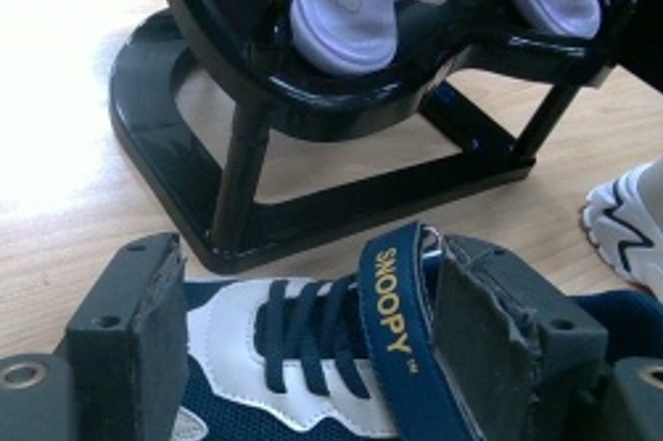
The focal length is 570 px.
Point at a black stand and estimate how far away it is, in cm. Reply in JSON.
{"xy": [223, 30], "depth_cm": 21.1}
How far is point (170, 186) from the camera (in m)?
0.301
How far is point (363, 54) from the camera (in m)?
0.227
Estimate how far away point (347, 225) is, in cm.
31.7
